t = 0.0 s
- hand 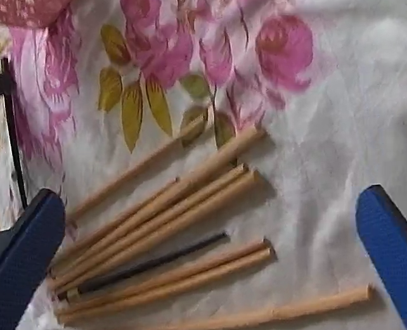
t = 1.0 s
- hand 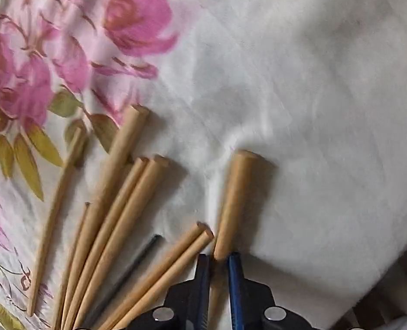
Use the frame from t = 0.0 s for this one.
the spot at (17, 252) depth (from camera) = 4 inches
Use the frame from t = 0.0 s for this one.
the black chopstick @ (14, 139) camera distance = 14 inches
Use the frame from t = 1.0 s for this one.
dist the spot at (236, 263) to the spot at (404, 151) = 3 inches
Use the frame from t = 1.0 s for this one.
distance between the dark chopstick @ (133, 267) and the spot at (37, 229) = 3 inches
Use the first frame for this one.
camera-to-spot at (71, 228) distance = 12 inches
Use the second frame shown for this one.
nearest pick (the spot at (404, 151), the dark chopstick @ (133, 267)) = the spot at (404, 151)
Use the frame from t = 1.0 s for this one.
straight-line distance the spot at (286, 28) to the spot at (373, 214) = 3 inches
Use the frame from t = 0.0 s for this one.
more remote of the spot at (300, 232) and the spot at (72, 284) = the spot at (72, 284)
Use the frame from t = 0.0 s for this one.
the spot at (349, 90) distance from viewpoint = 6 inches
